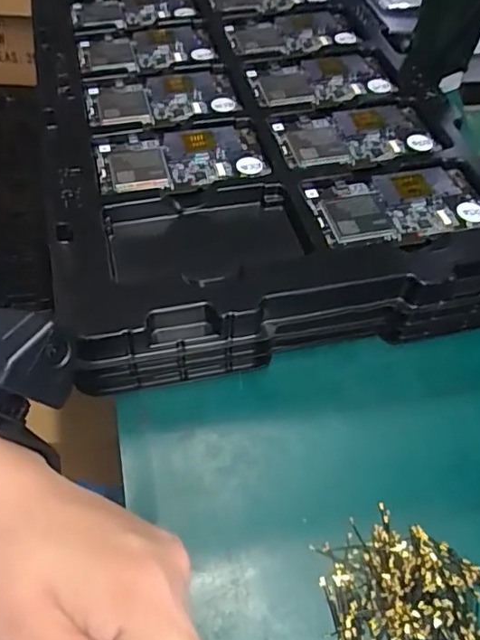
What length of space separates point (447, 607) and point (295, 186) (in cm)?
28.2

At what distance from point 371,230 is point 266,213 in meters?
0.079

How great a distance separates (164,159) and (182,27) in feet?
0.673

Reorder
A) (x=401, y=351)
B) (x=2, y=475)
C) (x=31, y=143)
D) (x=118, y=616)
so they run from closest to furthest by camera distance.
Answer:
(x=118, y=616), (x=2, y=475), (x=401, y=351), (x=31, y=143)

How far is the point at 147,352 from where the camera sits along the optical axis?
31.4cm

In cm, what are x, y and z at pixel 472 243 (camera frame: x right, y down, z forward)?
(15.4, -5.0, 36.5)

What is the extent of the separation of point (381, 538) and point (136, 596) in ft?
0.574

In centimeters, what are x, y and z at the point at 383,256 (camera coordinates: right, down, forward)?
(9.4, -4.1, 35.7)

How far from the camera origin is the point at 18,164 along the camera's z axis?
888mm

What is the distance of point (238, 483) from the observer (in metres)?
0.304

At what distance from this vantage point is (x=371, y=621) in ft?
0.854

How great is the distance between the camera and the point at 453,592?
0.271 m

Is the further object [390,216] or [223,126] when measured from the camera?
[223,126]

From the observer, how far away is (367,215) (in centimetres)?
38.5

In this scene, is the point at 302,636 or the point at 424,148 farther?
the point at 424,148

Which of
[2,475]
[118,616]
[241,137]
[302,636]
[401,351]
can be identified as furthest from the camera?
[241,137]

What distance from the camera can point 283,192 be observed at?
0.395m

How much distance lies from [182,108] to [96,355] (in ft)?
0.824

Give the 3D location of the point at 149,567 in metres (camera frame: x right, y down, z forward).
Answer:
(-0.028, 0.076, 0.159)

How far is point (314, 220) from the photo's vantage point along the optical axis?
1.267 feet

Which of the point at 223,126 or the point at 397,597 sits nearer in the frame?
the point at 397,597

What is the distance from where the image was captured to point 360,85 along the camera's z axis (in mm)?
489

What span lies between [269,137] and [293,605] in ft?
1.108
